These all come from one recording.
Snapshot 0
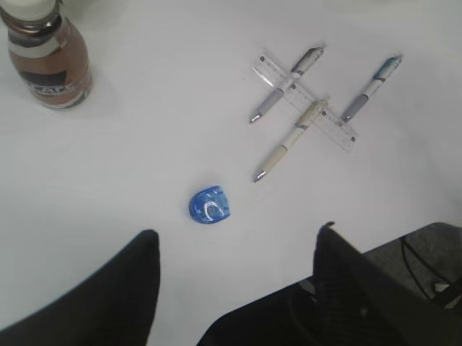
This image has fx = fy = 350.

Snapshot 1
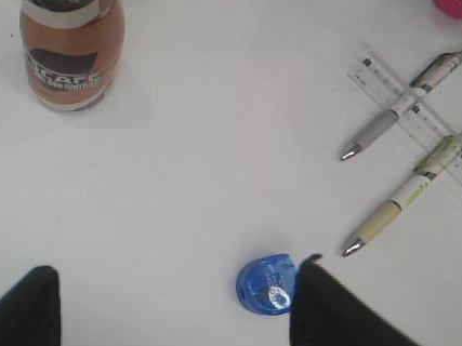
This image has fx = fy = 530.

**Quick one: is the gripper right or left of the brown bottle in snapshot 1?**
Right.

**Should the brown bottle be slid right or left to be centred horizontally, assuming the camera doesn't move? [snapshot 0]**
Right.

